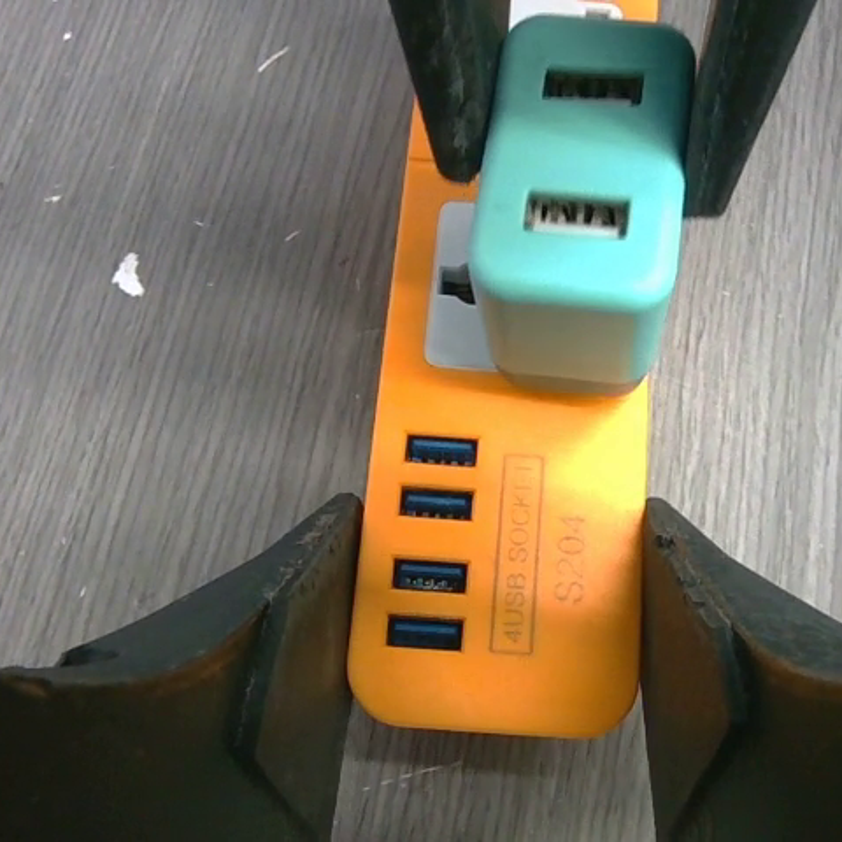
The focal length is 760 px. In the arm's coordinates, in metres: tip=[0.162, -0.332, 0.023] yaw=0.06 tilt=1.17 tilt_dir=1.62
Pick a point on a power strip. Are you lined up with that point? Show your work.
Power strip: at (499, 562)
Going straight down, the gripper lands at: (493, 516)
Gap right in the image ≈ 0.001 m
Gap up in the image ≈ -0.011 m
Image right, in the arm's axes = (cos(yaw), sin(yaw)) = (cos(0.06), sin(0.06)) = (0.998, 0.060)
Image up, in the arm's axes = (-sin(yaw), cos(yaw)) = (-0.060, 0.998)
Move = gap right × image right + gap up × image up = 0.001 × (0.998, 0.060) + (-0.011) × (-0.060, 0.998) = (0.002, -0.011) m
Goal = tip + move = (0.162, -0.332) + (0.002, -0.011) = (0.164, -0.343) m
Length of the move = √(0.002² + (-0.011)²) = 0.011 m
Lined up (within 0.02 m)? 0.011 < 0.02, so yes
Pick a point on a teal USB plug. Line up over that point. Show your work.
Teal USB plug: at (576, 228)
Going straight down, the gripper lands at: (493, 516)
Gap right in the image ≈ 0.009 m
Gap up in the image ≈ 0.023 m
Image right, in the arm's axes = (cos(yaw), sin(yaw)) = (cos(0.06), sin(0.06)) = (0.998, 0.060)
Image up, in the arm's axes = (-sin(yaw), cos(yaw)) = (-0.060, 0.998)
Move = gap right × image right + gap up × image up = 0.009 × (0.998, 0.060) + 0.023 × (-0.060, 0.998) = (0.008, 0.023) m
Goal = tip + move = (0.162, -0.332) + (0.008, 0.023) = (0.170, -0.309) m
Length of the move = √(0.008² + 0.023²) = 0.024 m
Already lined up (within 0.02 m)? 0.024 ≥ 0.02, so no
